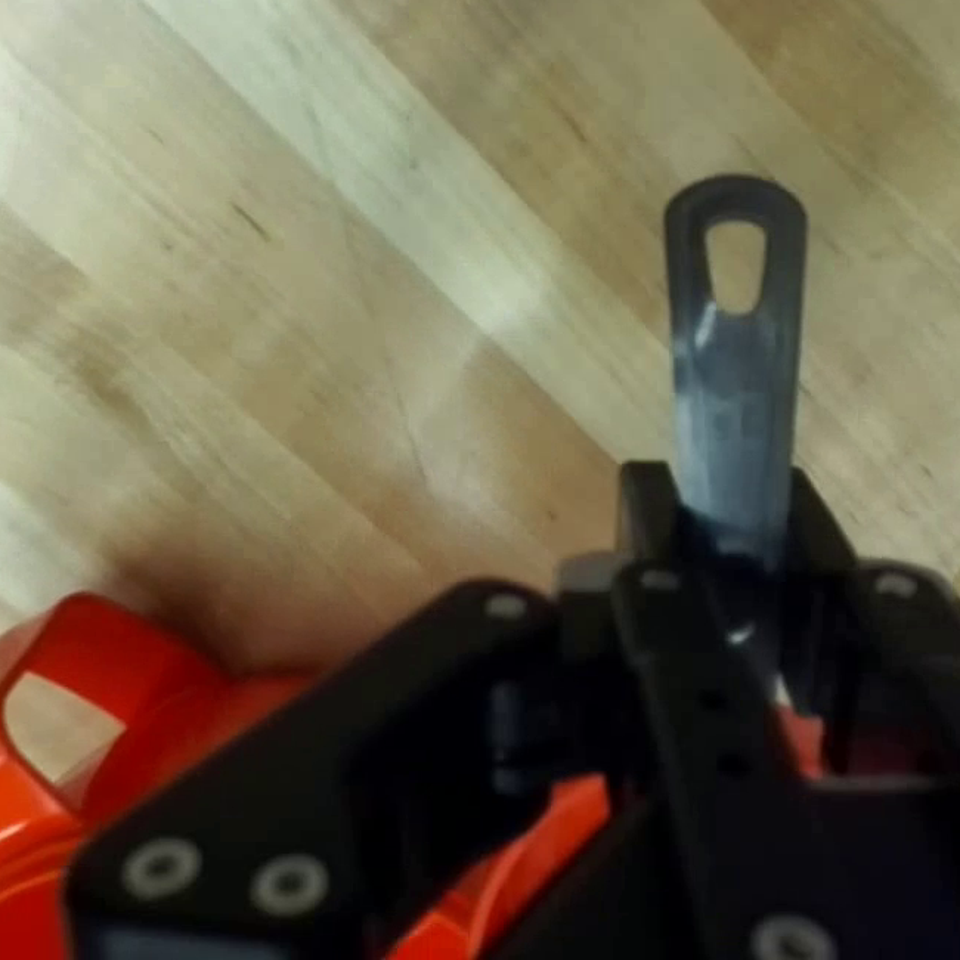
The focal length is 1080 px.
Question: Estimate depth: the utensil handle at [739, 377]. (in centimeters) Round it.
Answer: 15 centimeters

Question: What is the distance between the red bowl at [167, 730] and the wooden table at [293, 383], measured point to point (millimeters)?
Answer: 84 millimeters

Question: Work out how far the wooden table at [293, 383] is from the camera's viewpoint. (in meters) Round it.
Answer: 0.24 meters

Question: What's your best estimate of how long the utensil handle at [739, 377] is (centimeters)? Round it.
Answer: 5 centimeters

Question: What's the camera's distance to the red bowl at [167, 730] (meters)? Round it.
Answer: 0.25 meters

